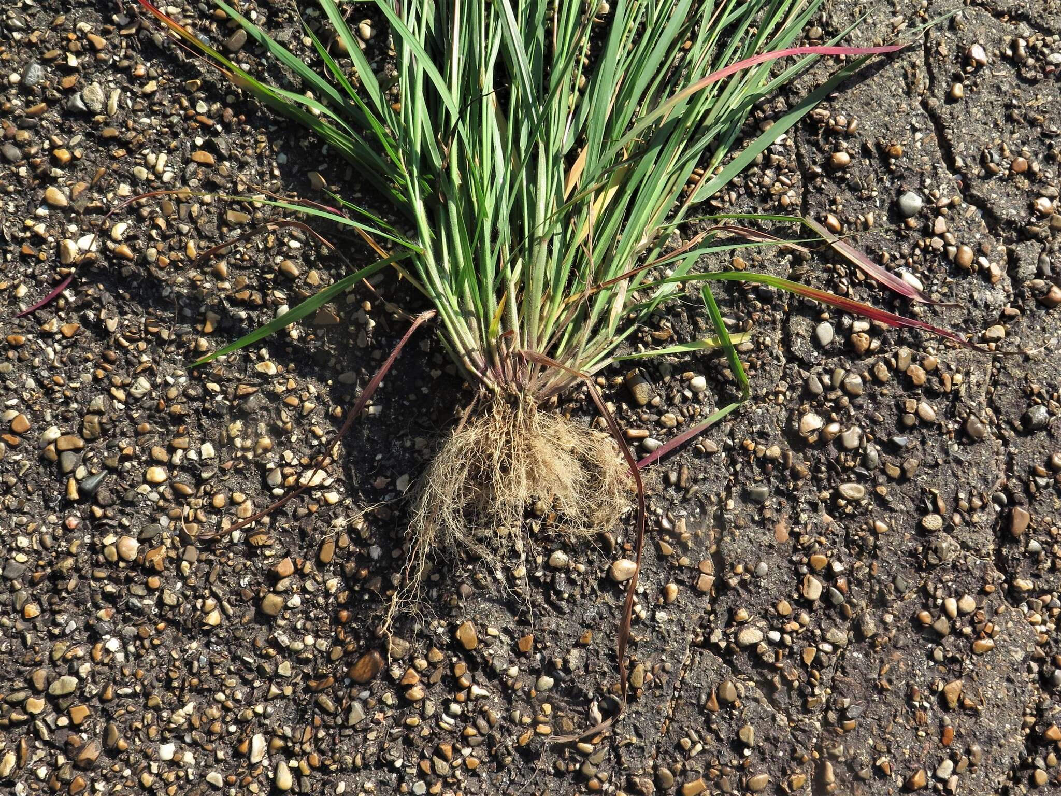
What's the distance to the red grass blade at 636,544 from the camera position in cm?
46.8
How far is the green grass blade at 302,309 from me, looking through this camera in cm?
45.2
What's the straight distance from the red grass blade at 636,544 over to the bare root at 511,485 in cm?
6.2
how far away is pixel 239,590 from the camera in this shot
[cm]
48.3
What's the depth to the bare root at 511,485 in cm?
46.3
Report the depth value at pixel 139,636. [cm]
47.9
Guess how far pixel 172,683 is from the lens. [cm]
47.8
